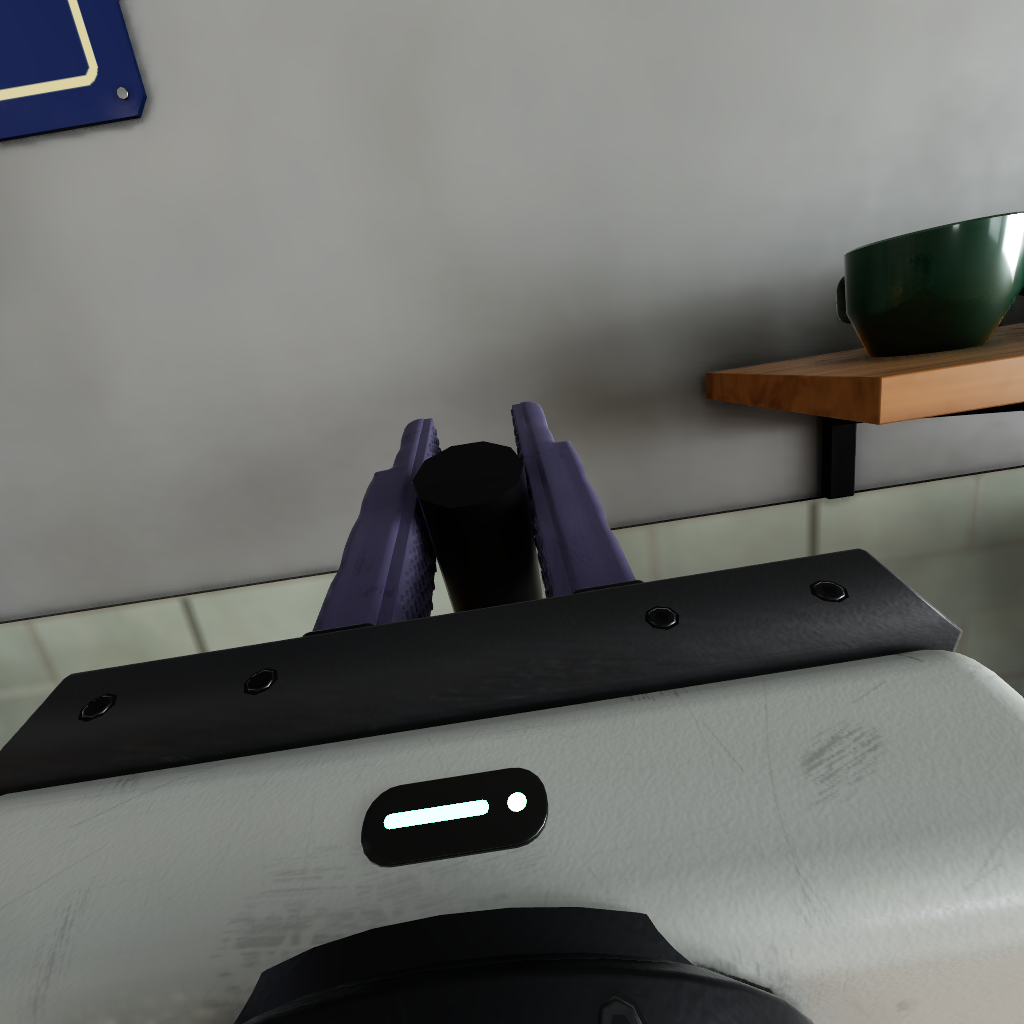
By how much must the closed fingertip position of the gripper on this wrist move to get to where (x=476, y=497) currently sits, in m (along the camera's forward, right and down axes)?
(-0.080, 0.005, 0.026)

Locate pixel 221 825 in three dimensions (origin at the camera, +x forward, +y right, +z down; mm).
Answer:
(55, -31, 34)

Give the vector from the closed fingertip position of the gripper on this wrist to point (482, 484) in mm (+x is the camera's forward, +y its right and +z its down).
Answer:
(-76, 6, 22)

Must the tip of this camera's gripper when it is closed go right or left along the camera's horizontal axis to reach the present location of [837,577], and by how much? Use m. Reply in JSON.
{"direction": "right", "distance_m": 0.062}

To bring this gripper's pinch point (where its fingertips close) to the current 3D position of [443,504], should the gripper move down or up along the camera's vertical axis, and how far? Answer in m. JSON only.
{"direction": "down", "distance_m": 0.028}

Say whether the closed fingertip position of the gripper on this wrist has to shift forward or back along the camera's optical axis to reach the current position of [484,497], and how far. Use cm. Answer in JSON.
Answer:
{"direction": "back", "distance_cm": 8.0}

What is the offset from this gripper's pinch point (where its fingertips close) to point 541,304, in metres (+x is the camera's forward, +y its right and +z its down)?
(0.221, 0.039, -0.144)

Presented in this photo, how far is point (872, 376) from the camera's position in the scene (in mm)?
241

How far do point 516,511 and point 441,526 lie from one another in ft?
0.07

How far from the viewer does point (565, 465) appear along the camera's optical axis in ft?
0.47

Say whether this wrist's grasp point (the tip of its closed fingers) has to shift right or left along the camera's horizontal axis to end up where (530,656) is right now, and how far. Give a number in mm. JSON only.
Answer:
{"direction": "right", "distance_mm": 16}

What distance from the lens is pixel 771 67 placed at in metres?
0.39

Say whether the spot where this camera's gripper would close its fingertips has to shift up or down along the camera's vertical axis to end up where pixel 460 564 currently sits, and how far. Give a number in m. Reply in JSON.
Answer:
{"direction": "down", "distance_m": 0.044}

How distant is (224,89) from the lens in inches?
14.99

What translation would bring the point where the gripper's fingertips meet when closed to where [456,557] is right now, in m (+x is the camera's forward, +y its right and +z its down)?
(-0.069, -0.001, 0.042)

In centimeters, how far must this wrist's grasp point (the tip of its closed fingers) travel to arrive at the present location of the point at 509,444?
25.5

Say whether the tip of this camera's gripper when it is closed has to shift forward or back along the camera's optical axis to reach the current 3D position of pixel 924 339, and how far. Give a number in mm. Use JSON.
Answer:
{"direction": "forward", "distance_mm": 95}

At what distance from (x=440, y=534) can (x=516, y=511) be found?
0.02 m

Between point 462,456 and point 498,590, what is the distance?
0.128ft

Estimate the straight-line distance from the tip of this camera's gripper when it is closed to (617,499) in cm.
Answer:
29.2
